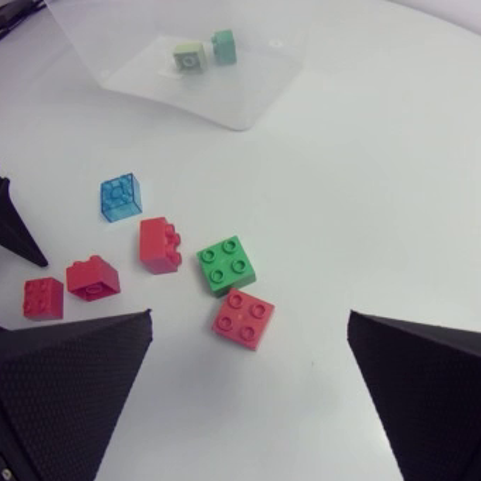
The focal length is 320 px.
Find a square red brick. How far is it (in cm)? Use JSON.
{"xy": [241, 318], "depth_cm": 20.2}
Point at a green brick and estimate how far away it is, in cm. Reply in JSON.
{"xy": [229, 263], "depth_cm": 21.9}
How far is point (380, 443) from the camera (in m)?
0.175
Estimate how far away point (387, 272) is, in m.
0.227
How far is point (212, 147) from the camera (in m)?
0.289
